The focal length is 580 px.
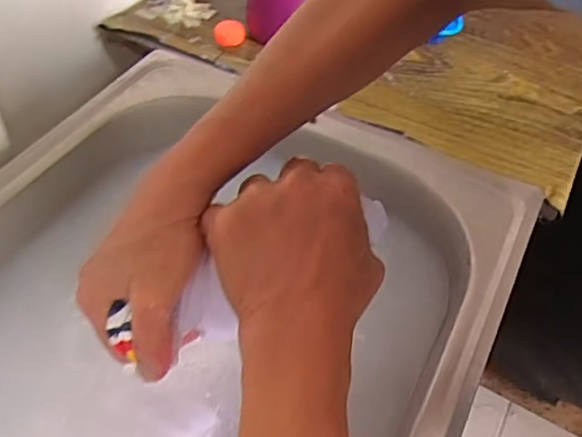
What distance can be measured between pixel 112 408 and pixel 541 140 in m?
0.432

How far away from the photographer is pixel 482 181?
504 mm

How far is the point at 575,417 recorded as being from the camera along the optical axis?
1.234 m

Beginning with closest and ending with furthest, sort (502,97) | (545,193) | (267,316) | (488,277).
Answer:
(267,316) → (488,277) → (545,193) → (502,97)

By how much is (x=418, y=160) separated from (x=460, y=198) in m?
0.053

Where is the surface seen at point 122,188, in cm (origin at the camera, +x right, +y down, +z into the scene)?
(-15.3, -2.7, 52.3)

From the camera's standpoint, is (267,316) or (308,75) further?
(308,75)

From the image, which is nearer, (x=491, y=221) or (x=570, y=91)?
(x=491, y=221)

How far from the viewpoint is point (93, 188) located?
515 mm

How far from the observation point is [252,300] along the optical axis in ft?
0.965

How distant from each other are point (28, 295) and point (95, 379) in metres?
0.095

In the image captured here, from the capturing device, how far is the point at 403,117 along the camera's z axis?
1.817ft

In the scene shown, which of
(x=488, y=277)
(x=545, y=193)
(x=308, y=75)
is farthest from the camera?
(x=545, y=193)

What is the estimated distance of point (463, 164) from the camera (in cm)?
51.8

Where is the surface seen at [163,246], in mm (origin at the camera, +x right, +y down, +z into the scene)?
(-67, 15, 306)

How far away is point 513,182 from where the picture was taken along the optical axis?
504 millimetres

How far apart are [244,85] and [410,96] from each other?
0.302 metres

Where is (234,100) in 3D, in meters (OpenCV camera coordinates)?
(-0.031, -0.065, 0.315)

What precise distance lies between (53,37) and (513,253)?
534 mm

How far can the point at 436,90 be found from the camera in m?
0.587

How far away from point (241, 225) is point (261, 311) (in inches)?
1.78

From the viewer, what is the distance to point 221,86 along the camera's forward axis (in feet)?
1.882
